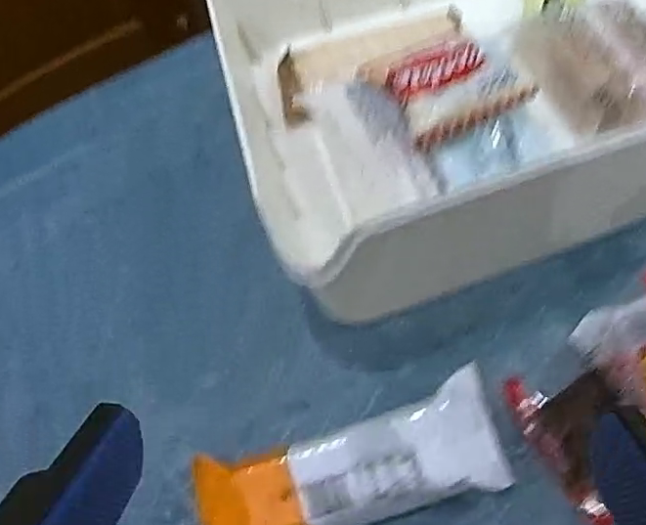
[request] Camera distance of point column 19, row 341? (in metres)
[reply] 0.321m
[request] how far is it point column 90, row 297 to point column 459, row 76
(in metres)
[reply] 0.236m
[request] Distance from camera: which is greater, point column 355, row 391 or point column 321, row 135?
[reply] point column 321, row 135
